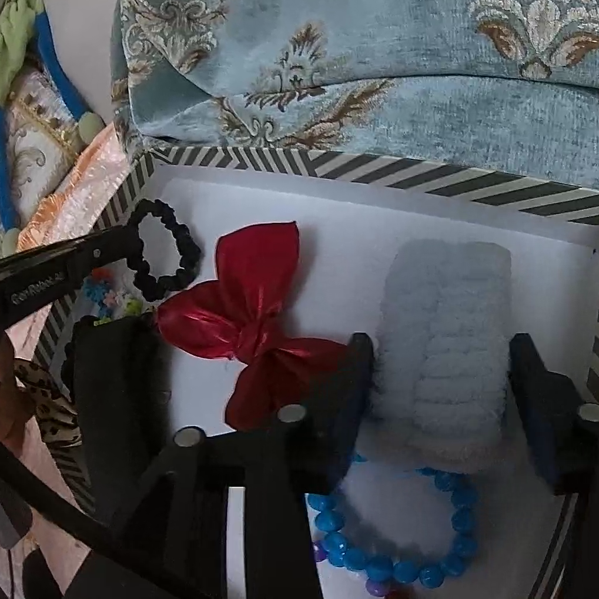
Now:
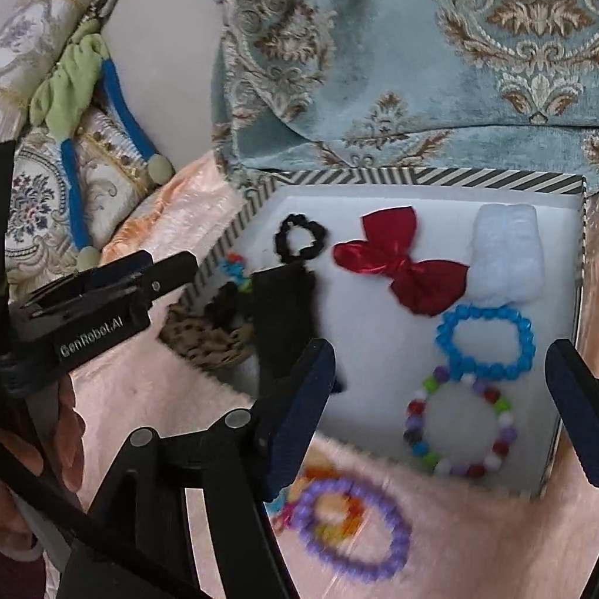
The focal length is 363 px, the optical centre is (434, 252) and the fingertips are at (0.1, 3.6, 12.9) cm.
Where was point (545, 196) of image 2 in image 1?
[536, 219]
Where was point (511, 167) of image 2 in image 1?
[480, 154]
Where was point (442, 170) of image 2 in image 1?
[353, 157]
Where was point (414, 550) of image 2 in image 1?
out of view
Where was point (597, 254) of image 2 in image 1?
out of view
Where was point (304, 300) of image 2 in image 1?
[137, 379]
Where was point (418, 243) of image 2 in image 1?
[304, 288]
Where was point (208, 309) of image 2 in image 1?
[66, 352]
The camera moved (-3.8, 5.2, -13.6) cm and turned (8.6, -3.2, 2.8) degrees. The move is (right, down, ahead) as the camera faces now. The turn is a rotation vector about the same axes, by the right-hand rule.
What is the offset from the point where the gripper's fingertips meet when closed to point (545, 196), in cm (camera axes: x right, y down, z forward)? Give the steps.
Match in image 1: (536, 219)
Lens distortion: small
Corrected for the turn = (536, 219) rotated by (-8.6, 3.2, -2.8) degrees = (557, 268)
Parallax in y = 268 − 196 = 72 px
Pixels from centre = 268 − 252 = 16 px
Depth = (focal length × move down − pixels from centre × move ahead) ÷ parallax = (363 × 5.2 − 16 × (-13.6)) ÷ 72 = (1887.6 − (-217.6)) ÷ 72 = 2105.2 ÷ 72 = 29.2 cm
Right of the camera ≈ 9.3 cm
Down from the camera ≈ -4.7 cm
From the fingertips = (right, down, depth) − fingertips = (9.3, -4.7, 29.2) − (0.1, 3.6, 12.9) = (9.2, -8.3, 16.3) cm
Would closing now pinch that exact spot? no
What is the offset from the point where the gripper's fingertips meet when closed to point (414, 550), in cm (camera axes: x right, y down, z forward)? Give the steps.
Match in image 1: out of view, so can't triangulate
Depth ≈ 14.7 cm
Right of the camera ≈ -1.1 cm
Down from the camera ≈ 16.2 cm
From the fingertips = (right, down, depth) − fingertips = (-1.1, 16.2, 14.7) − (0.1, 3.6, 12.9) = (-1.2, 12.6, 1.8) cm
Would closing now pinch that exact spot? no
